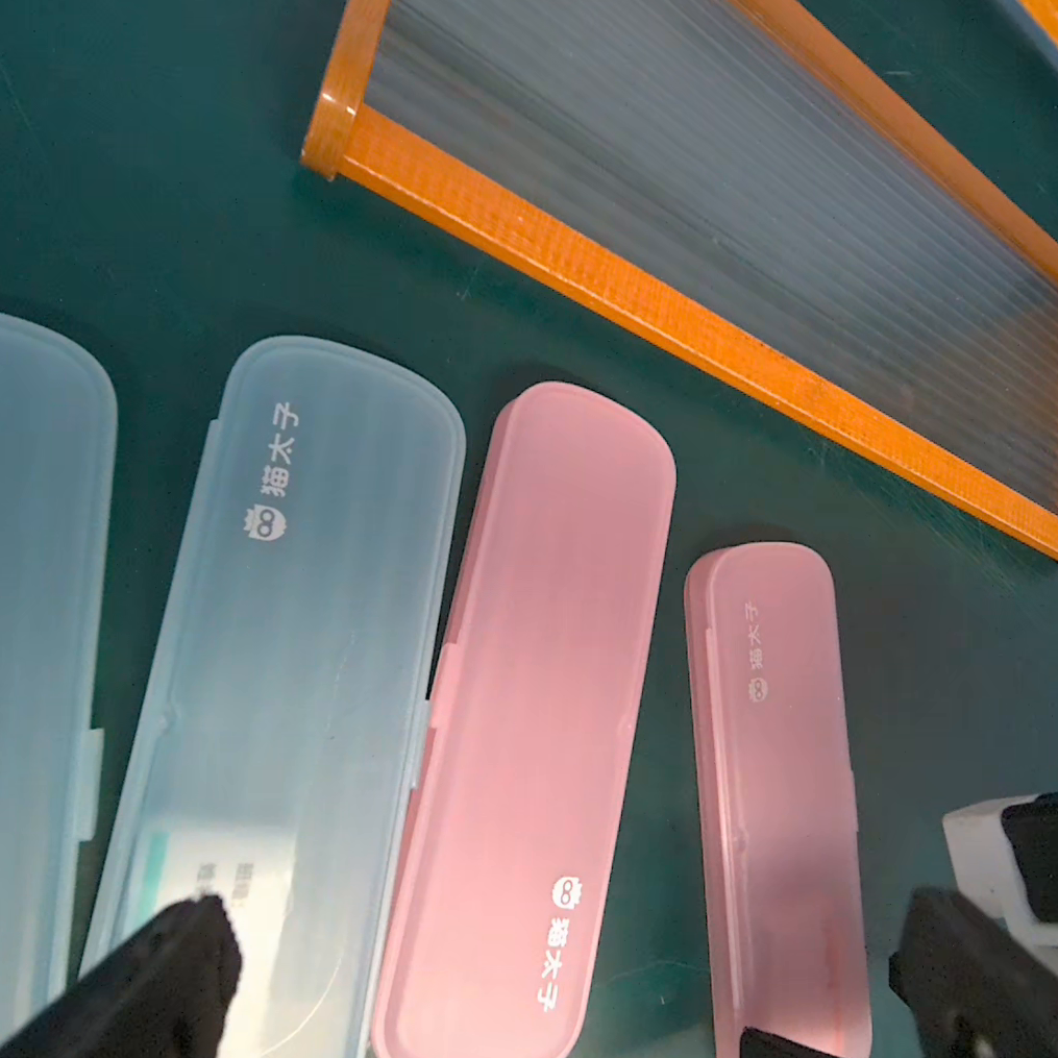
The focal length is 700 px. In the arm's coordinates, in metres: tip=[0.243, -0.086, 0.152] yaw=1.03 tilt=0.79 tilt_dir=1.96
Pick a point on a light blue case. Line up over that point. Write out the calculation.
Light blue case: at (286, 710)
Where the gripper would land: (343, 747)
Gap right in the image ≈ -0.016 m
Gap up in the image ≈ 0.011 m
Image right, in the arm's axes = (cos(yaw), sin(yaw)) = (cos(1.03), sin(1.03)) = (0.515, 0.857)
Image up, in the arm's axes = (-sin(yaw), cos(yaw)) = (-0.857, 0.515)
Move = gap right * image right + gap up * image up = -0.016 * (0.515, 0.857) + 0.011 * (-0.857, 0.515) = (-0.018, -0.008) m
New position = tip + move = (0.243, -0.086) + (-0.018, -0.008) = (0.225, -0.094) m
Length of the move = sqrt((-0.018)^2 + (-0.008)^2) = 0.01970 m
Lined up to begin with (within 0.02 m)? 0.01970 < 0.02, so yes
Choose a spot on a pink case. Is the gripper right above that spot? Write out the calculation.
Pink case: at (515, 810)
Where the gripper would land: (343, 747)
Gap right in the image ≈ 0.056 m
Gap up in the image ≈ -0.023 m
Image right, in the arm's axes = (cos(yaw), sin(yaw)) = (cos(1.03), sin(1.03)) = (0.515, 0.857)
Image up, in the arm's axes = (-sin(yaw), cos(yaw)) = (-0.857, 0.515)
Move = gap right * image right + gap up * image up = 0.056 * (0.515, 0.857) + (-0.023) * (-0.857, 0.515) = (0.049, 0.036) m
New position = tip + move = (0.243, -0.086) + (0.049, 0.036) = (0.292, -0.050) m
Length of the move = sqrt(0.049^2 + 0.036^2) = 0.061 m
Lined up (within 0.02 m)? 0.061 >= 0.02, so no
